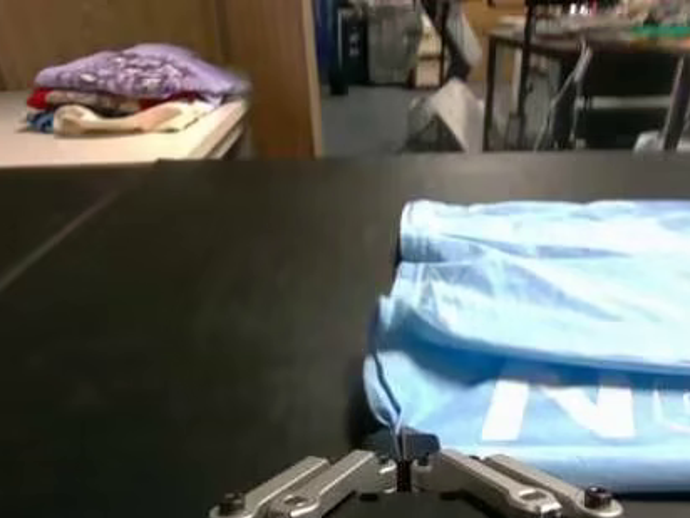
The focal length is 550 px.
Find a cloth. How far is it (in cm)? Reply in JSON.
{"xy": [149, 71], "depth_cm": 76.9}
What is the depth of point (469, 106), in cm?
325.0
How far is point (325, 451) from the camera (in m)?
0.23
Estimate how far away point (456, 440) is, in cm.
25.0
